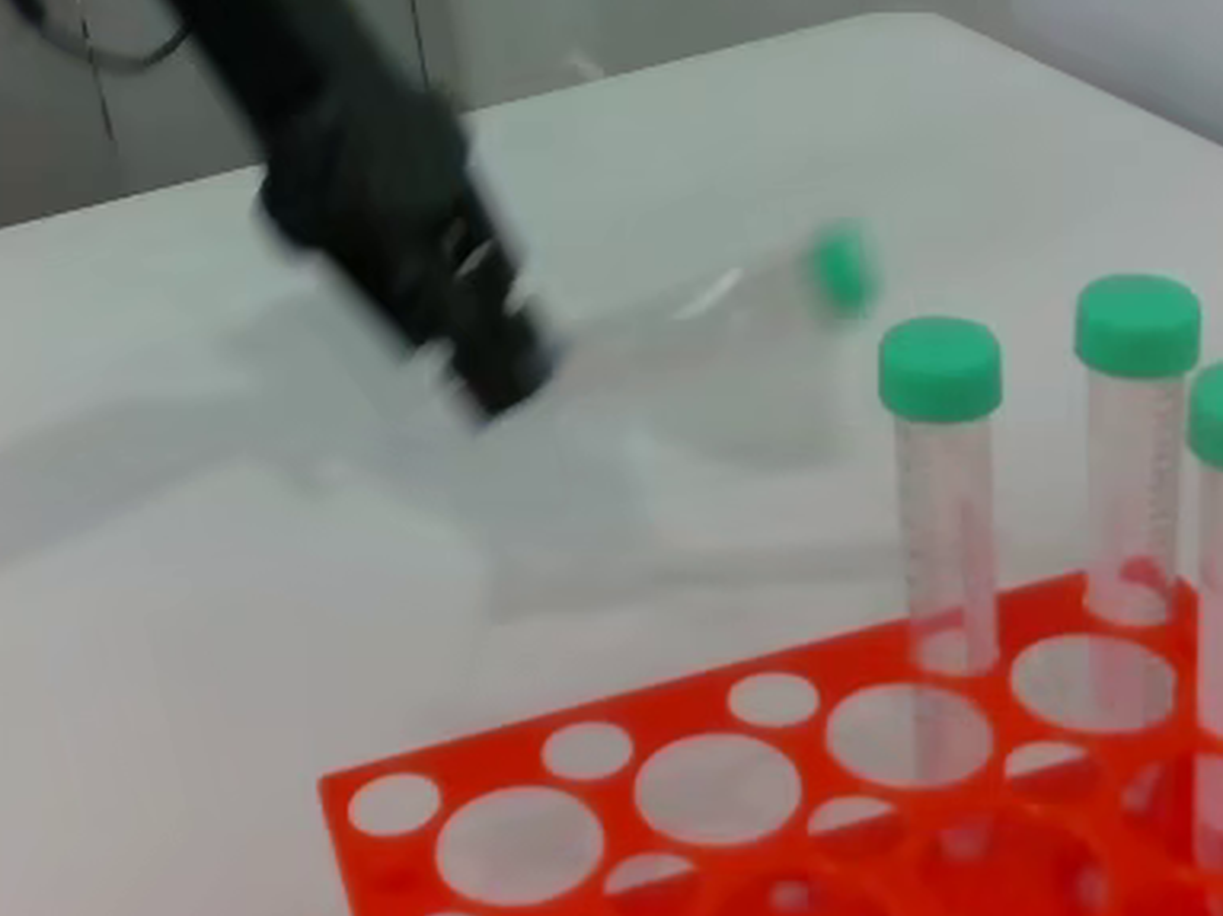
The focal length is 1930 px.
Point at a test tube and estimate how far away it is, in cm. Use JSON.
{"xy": [1135, 323], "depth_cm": 37.3}
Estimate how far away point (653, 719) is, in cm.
40.3
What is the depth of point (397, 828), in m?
0.411
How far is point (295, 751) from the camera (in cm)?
48.4
